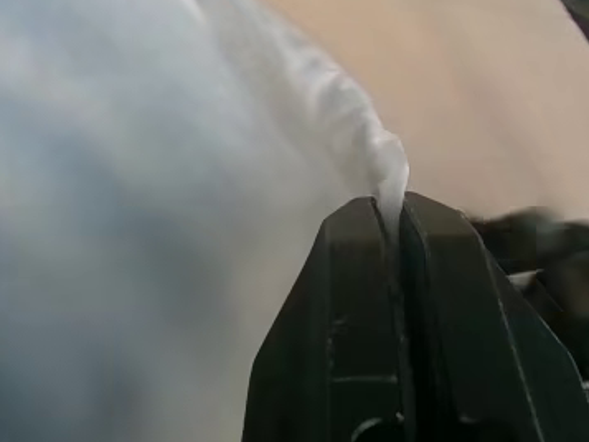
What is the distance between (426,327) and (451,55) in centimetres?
36.9

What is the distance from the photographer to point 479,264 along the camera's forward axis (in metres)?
0.07

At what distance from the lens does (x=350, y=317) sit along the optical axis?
67 mm

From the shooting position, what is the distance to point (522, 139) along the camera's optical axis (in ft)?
1.35

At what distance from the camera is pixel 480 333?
0.06 m

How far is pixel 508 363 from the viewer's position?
2.44 inches

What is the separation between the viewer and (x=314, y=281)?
7.3cm

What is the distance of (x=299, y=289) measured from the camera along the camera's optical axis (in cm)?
7.4

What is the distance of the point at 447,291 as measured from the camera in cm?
6.9

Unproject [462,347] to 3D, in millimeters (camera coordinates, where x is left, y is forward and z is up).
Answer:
(-16, 63, -12)

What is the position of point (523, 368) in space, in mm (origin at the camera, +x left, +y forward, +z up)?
(-22, 62, -14)

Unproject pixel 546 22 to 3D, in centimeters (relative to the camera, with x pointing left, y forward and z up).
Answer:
(-24.8, 61.5, 19.5)

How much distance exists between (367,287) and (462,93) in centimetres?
34.3

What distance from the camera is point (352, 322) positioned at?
6.6 centimetres
